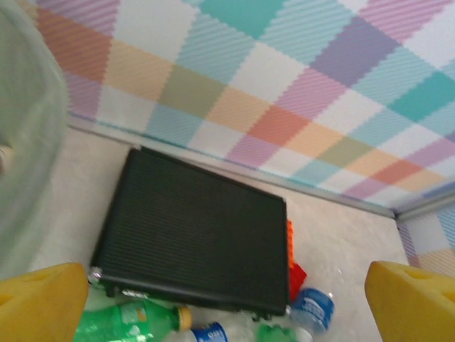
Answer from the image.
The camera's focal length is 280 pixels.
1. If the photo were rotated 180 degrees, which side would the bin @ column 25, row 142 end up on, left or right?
right
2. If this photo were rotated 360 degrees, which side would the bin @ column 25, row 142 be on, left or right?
left
